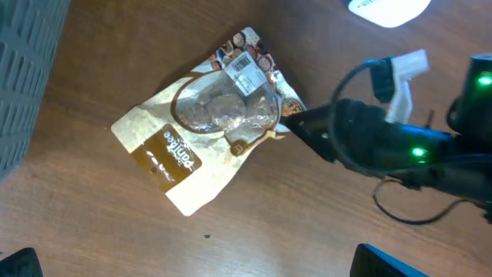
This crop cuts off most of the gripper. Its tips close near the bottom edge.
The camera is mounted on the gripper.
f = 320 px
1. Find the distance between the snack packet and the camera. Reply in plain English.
The snack packet sits about 0.408 meters away.
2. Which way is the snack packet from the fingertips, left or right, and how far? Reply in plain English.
Just about 0.012 meters to the left.
